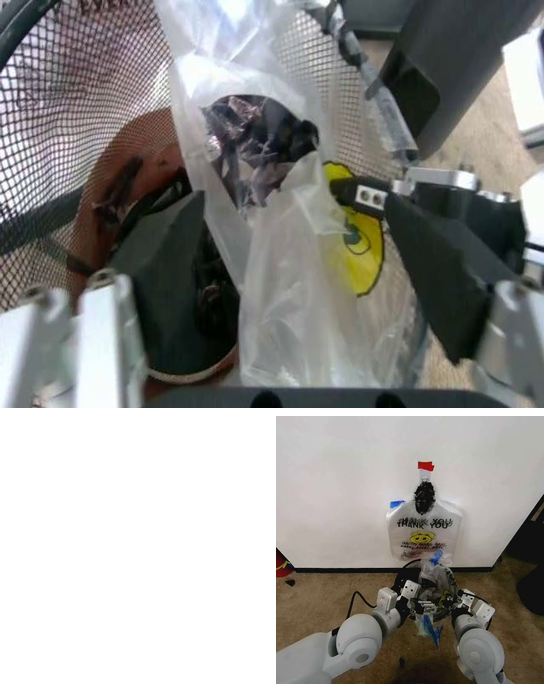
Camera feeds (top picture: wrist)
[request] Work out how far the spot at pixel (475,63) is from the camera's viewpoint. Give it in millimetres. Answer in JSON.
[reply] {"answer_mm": 586}
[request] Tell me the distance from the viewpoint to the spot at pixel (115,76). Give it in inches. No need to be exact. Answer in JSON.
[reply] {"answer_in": 13}
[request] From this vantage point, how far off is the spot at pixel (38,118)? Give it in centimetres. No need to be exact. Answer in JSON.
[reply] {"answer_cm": 31}
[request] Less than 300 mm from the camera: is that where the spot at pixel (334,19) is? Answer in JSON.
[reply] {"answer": true}
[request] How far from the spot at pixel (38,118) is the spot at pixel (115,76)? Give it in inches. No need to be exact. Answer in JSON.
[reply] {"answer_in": 4}
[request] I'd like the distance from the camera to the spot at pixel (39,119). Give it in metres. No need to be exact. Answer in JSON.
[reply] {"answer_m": 0.31}
